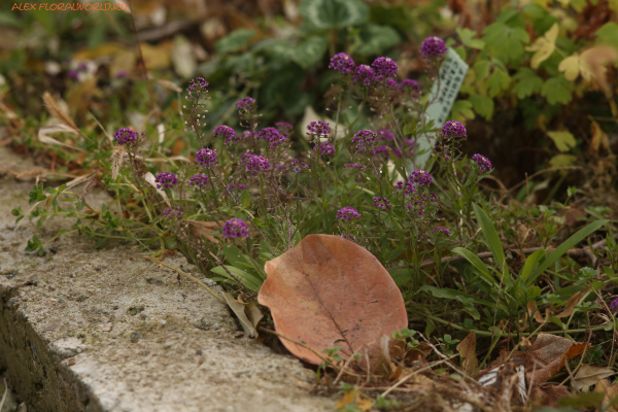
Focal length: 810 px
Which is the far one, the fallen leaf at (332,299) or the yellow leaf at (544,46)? The yellow leaf is farther.
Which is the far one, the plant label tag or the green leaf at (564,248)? The plant label tag is farther.
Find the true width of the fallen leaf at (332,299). I'd say 79 mm.
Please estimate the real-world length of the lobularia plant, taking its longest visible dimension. Estimated 331 mm.
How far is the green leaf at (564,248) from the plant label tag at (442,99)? 192 mm or so.
